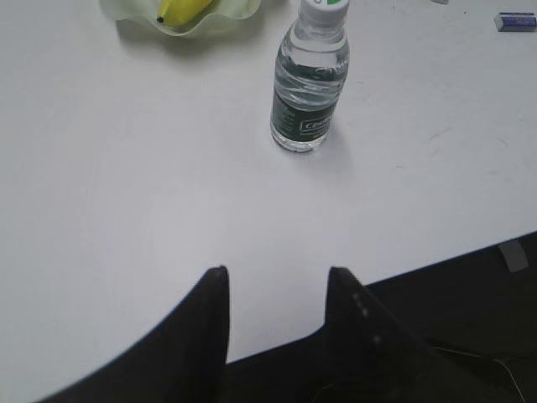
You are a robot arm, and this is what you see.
- How far in the gripper's pointing direction does the bottle @ <310, 80> lie beyond the fingertips?
A) 0.153 meters
B) 0.222 meters
- B
- Given the wrist camera frame, should the end effector be moved up or down to point directly at the bottle @ <310, 80>?
A) up
B) down
- A
- Align with the bottle @ <310, 80>: left or right?
A) left
B) right
- B
